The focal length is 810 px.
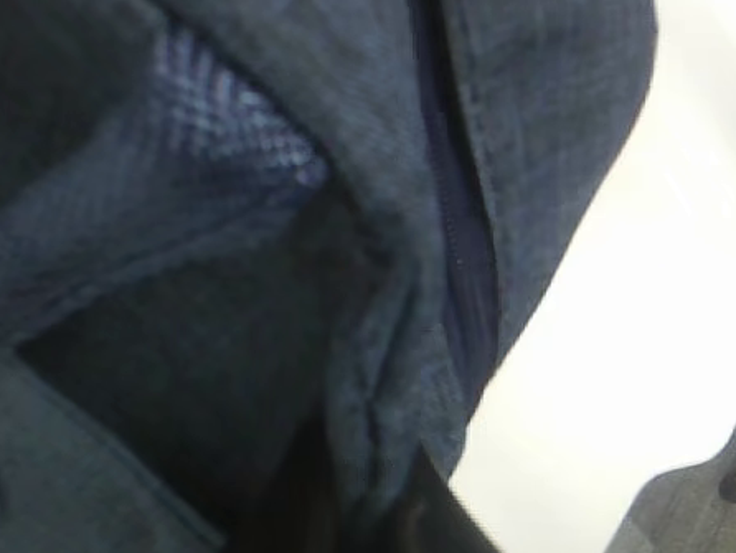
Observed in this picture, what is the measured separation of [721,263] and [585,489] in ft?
0.524

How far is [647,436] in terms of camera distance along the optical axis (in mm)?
334

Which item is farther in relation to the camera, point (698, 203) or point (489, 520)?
point (698, 203)

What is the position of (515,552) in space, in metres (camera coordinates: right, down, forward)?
(0.050, 0.094, 0.281)

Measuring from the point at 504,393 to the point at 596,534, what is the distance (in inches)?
2.36

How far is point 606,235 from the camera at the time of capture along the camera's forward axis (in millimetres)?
372

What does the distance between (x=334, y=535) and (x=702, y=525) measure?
1560 millimetres

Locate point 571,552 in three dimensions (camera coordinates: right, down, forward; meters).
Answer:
(0.072, 0.098, 0.293)

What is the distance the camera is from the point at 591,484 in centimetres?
31.0

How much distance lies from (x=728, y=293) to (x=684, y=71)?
0.136 meters

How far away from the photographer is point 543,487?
0.979 ft

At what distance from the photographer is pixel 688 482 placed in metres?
1.502

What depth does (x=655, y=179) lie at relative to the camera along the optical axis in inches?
16.02

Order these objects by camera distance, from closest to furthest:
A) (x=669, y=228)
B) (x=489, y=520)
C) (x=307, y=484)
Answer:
(x=307, y=484) < (x=489, y=520) < (x=669, y=228)

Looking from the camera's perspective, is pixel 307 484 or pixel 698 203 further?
pixel 698 203

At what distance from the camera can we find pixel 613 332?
1.143 ft

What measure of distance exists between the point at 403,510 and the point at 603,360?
26.4 centimetres

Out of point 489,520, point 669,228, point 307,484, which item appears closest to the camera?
point 307,484

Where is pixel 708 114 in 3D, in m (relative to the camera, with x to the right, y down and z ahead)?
(0.187, -0.089, 0.455)

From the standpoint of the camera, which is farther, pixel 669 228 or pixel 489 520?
pixel 669 228

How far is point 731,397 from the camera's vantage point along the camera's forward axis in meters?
0.370

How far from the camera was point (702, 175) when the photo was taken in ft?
1.403

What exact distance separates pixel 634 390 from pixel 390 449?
268mm
